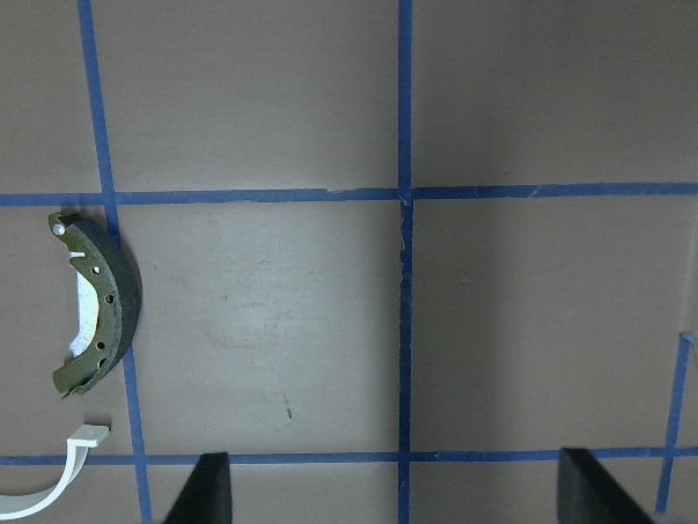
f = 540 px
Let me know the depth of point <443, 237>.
44.2 cm.
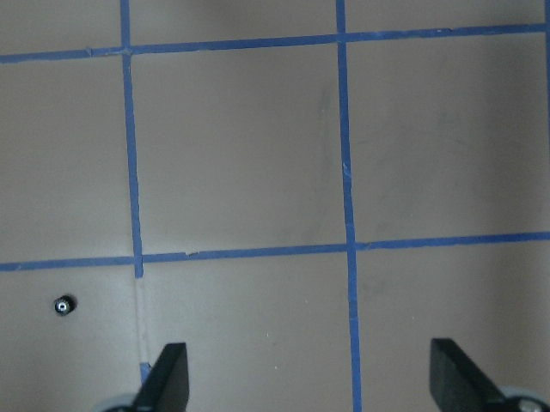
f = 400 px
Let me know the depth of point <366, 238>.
46.2 cm.
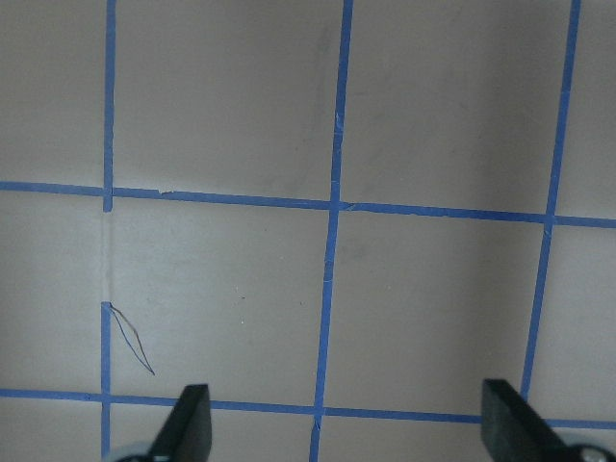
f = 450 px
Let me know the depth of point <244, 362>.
51.5 cm.
